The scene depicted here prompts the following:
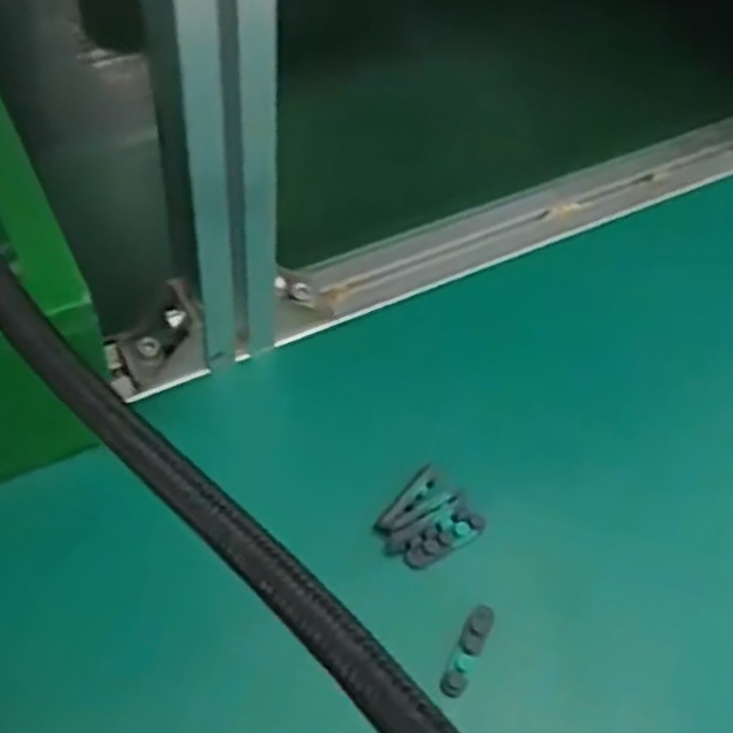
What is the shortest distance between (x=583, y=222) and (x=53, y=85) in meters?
0.418

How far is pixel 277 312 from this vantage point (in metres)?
0.497

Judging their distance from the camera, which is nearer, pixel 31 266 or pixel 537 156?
pixel 31 266

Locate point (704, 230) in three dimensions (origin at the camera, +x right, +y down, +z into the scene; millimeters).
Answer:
(217, -87, 581)

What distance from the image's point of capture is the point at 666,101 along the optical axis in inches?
28.11

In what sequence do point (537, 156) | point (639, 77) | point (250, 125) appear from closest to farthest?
point (250, 125)
point (537, 156)
point (639, 77)

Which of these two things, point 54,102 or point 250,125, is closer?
point 250,125

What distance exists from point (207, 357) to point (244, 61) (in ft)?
0.567

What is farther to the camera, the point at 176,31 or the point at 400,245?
the point at 400,245

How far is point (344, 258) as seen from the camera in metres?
0.532

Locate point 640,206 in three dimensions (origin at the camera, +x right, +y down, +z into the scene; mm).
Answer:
(176, -103, 580)

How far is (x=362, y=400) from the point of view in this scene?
0.526m

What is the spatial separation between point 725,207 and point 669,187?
38 mm

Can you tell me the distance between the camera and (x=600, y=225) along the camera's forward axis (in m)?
0.565

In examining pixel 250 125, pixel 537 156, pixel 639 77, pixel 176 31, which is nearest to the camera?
pixel 176 31

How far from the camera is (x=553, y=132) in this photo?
67.3 centimetres

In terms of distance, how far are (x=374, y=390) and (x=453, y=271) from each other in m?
0.086

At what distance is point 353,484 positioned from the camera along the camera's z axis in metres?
0.535

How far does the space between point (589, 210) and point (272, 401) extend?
24.2 centimetres

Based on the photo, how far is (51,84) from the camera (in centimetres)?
68.4

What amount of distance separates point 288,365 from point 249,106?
0.177m

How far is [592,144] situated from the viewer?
2.206 ft

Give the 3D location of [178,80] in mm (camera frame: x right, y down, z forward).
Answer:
(-71, -108, 332)
